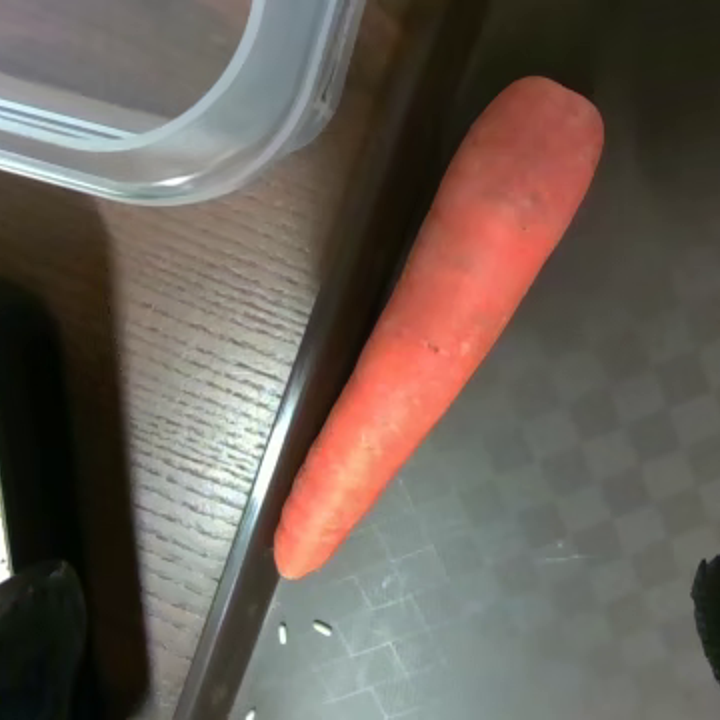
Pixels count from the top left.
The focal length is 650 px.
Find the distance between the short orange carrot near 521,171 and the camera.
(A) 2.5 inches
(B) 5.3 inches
B
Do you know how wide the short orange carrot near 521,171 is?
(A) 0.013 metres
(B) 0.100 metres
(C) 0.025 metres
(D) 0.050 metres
C
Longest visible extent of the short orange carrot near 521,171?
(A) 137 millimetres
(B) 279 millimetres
A
